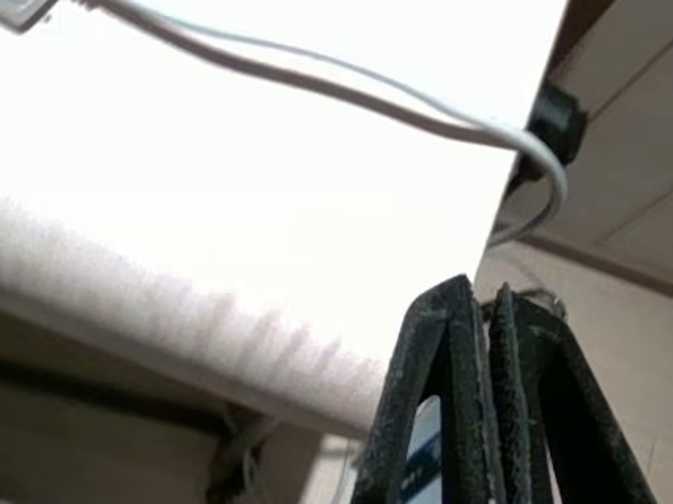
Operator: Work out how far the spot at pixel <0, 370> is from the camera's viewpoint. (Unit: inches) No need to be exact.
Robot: 46 inches
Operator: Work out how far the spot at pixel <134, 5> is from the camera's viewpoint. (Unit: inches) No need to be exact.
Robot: 15 inches
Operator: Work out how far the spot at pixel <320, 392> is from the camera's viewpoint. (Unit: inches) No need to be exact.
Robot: 14 inches
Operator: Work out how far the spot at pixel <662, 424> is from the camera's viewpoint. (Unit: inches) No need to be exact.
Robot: 51 inches
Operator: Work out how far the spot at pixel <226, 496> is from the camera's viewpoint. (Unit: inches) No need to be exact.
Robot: 45 inches
